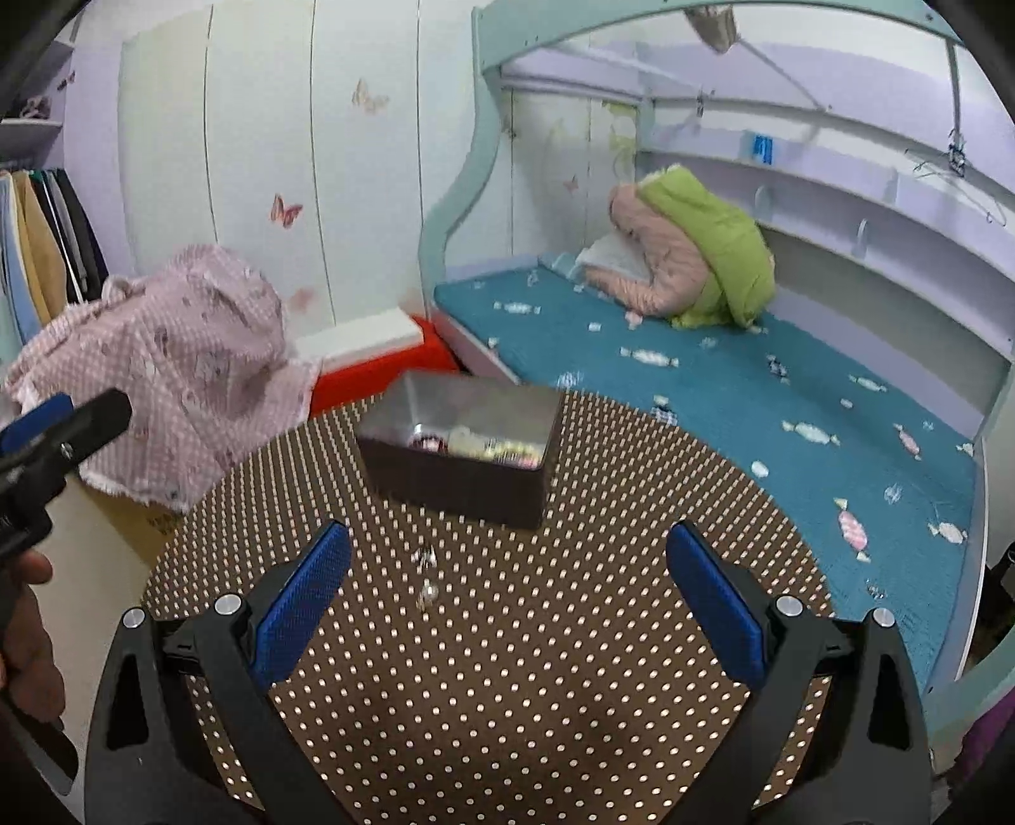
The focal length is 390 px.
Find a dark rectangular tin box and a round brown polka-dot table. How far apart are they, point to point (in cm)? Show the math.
Dark rectangular tin box: at (462, 462), depth ≈ 25.7 cm
Round brown polka-dot table: at (540, 667), depth ≈ 19.8 cm
Difference in the image plane ≈ 12.9 cm
Depth difference = 25.7 - 19.8 = 5.9 cm
Distance = sqrt(difference in the image plane^2 + depth difference^2) = sqrt(12.9^2 + 5.9^2) = 14.2 cm
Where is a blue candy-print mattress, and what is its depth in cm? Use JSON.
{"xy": [762, 393], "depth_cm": 90.3}
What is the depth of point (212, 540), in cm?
26.2
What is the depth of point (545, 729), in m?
0.165
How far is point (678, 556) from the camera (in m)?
0.098
